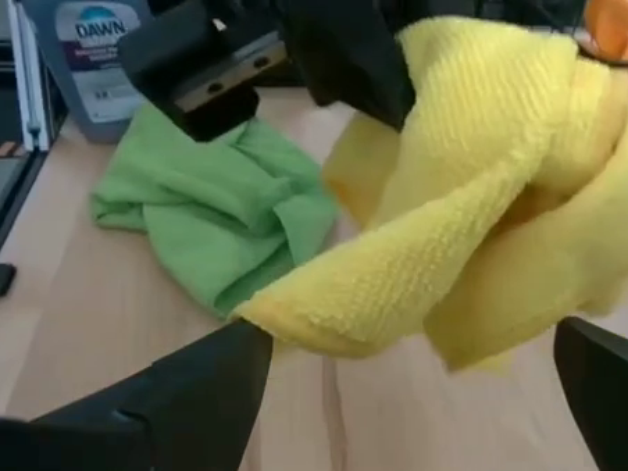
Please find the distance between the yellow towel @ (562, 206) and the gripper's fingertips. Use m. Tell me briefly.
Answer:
roughly 0.045 meters
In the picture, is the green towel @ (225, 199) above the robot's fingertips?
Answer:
Yes.
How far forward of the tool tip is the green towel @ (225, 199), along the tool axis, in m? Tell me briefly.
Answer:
0.235 meters along the approach axis.
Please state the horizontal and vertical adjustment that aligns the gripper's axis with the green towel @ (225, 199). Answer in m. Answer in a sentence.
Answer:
The gripper should go 0.122 meters left and 0.026 meters down.
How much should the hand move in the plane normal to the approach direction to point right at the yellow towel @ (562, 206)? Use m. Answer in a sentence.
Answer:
You'd move 0.034 meters right and 0.029 meters up.
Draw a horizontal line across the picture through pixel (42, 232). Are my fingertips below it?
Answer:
Yes.
